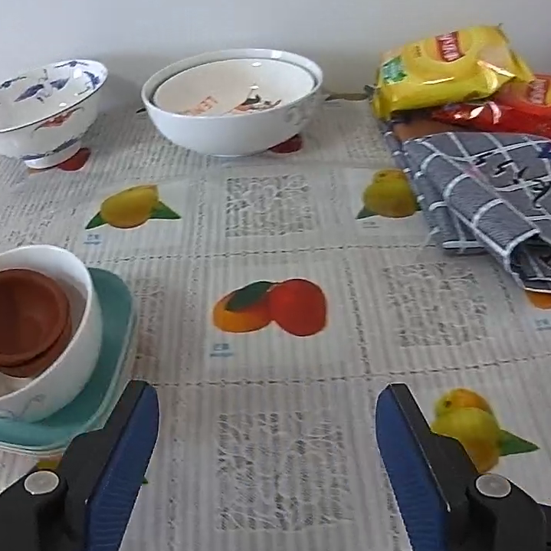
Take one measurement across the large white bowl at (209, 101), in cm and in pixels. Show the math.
Real size ≈ 17.9 cm
Edge pixels: (147, 114), (323, 89)
Apparent size = sqrt((323 - 147)^2 + (114 - 89)^2) = 178 px
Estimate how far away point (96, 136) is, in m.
0.556
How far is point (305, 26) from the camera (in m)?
0.556
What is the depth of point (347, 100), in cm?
58.4
